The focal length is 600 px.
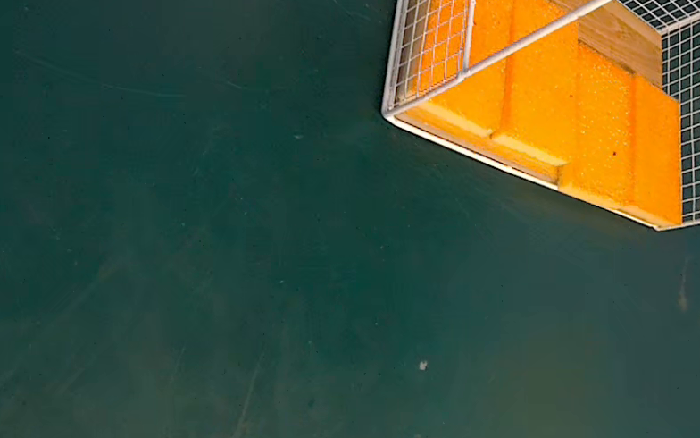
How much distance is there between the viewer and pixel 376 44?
381mm

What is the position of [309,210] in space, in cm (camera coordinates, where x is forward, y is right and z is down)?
(35.3, -1.9, -0.5)

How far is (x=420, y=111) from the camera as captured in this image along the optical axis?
0.37m

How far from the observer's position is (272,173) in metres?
0.34

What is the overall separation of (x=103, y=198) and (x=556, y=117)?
273 mm

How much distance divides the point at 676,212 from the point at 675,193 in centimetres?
1.5

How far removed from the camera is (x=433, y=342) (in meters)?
0.38

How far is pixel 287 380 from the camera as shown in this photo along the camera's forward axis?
341mm

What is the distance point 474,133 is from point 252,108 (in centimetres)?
13.6

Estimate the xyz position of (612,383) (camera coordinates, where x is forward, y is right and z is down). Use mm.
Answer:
(456, 206, 124)

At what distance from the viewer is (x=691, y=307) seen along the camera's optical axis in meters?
0.52

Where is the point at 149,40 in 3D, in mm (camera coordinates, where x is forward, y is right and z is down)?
(323, -93, -83)

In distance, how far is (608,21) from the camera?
0.49 meters

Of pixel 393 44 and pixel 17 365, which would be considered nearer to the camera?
pixel 17 365

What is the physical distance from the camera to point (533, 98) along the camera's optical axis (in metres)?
0.40

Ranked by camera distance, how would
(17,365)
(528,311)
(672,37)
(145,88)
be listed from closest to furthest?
(17,365) < (145,88) < (528,311) < (672,37)

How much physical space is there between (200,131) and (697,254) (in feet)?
1.51

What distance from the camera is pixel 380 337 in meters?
0.37

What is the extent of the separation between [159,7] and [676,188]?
0.40 meters

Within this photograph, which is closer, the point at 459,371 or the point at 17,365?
the point at 17,365

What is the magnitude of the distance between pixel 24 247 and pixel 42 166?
1.25 inches

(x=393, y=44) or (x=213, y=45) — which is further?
(x=393, y=44)

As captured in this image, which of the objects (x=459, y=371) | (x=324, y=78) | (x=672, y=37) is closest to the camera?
(x=324, y=78)
